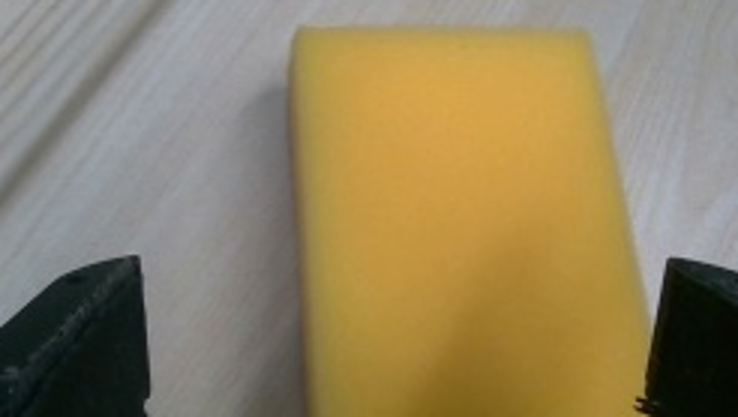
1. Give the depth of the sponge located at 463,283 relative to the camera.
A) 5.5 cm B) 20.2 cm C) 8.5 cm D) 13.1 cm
D
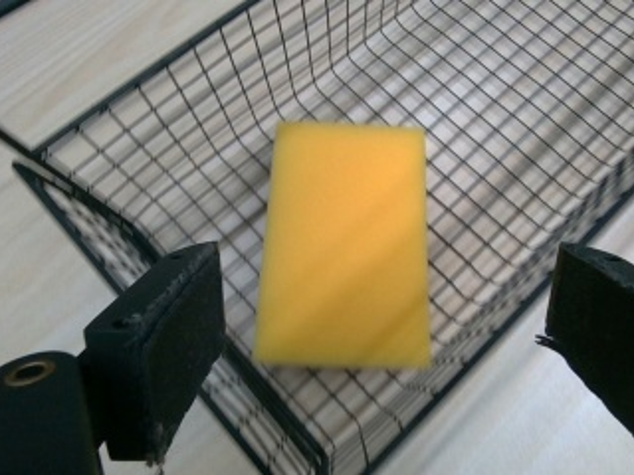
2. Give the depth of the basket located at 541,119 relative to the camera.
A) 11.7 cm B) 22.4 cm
B
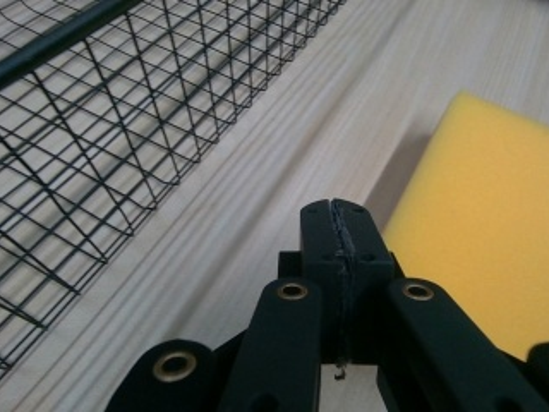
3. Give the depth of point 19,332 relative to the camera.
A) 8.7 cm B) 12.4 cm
B
